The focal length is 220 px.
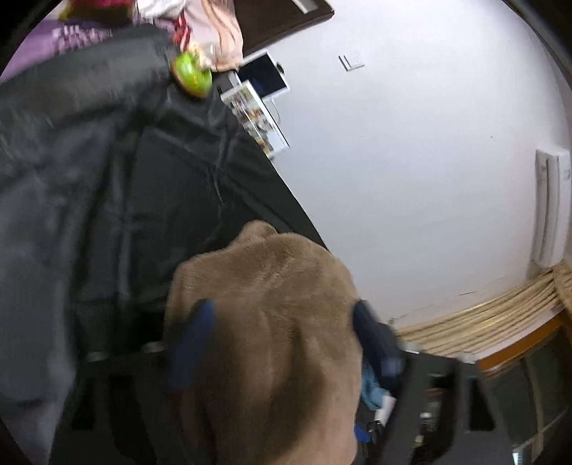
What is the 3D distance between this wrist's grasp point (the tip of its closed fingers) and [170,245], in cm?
10.2

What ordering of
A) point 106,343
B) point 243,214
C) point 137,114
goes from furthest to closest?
1. point 243,214
2. point 137,114
3. point 106,343

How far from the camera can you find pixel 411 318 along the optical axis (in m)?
1.307

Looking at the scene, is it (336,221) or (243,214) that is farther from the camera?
(336,221)

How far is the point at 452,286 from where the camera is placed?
1101 mm

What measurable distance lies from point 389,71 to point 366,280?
1.143 metres

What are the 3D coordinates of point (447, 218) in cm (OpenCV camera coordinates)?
(88.6, -14.0, 92.0)

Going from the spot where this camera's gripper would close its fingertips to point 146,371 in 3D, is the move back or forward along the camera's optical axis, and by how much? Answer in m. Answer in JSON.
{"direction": "back", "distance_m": 0.075}

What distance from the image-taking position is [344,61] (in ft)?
2.237

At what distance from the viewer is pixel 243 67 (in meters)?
0.648

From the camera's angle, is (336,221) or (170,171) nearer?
(170,171)

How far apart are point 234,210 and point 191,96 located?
17.4 cm

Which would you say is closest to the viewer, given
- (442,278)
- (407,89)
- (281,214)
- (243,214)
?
(243,214)

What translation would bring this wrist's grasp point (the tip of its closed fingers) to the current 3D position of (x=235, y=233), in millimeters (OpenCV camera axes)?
(-51, -48, 113)

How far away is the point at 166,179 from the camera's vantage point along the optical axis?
17.5 centimetres

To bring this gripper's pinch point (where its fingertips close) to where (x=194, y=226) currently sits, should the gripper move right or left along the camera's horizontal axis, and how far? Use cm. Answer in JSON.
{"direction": "left", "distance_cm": 8.1}

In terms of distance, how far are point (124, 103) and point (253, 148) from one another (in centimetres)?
23.6

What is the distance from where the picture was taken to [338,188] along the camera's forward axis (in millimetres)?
1015

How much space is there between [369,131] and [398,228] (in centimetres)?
51.6

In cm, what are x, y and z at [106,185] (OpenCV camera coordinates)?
(-12.8, -4.4, 11.9)

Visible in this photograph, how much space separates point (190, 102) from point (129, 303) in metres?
0.250

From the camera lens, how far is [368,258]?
3.838 feet

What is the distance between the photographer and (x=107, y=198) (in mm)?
119

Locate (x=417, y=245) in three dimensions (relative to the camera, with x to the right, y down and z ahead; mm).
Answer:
(751, 5, 1049)

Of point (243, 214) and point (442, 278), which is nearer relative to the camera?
point (243, 214)

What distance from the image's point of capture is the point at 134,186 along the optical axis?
0.144m

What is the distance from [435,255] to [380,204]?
480 mm
